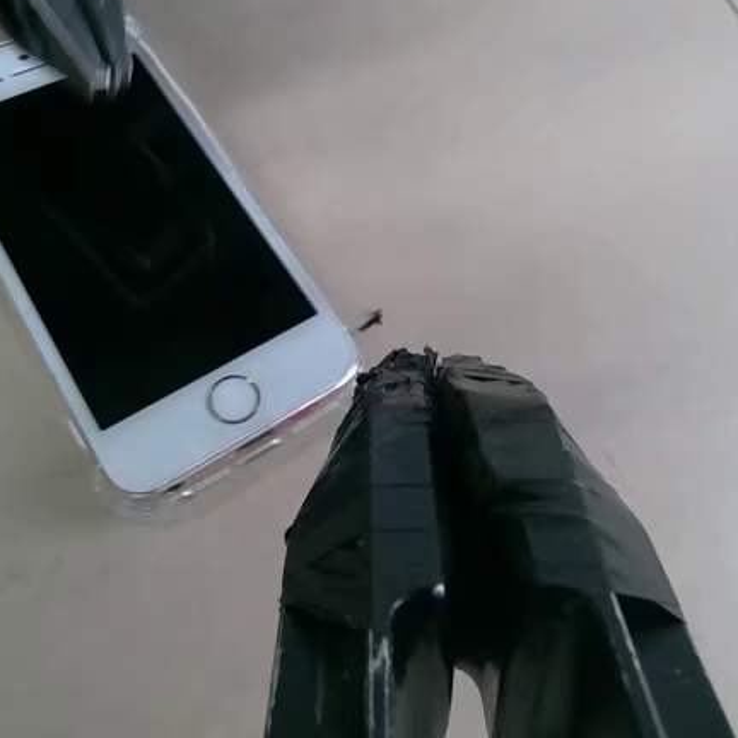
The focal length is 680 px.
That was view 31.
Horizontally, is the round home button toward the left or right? left
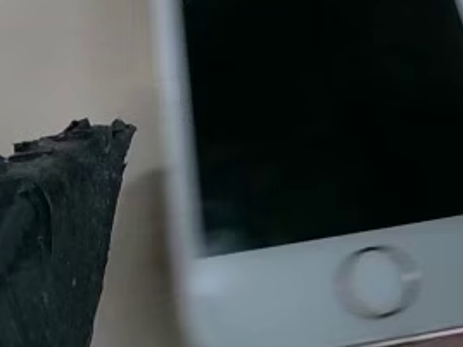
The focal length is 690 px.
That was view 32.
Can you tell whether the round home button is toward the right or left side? right
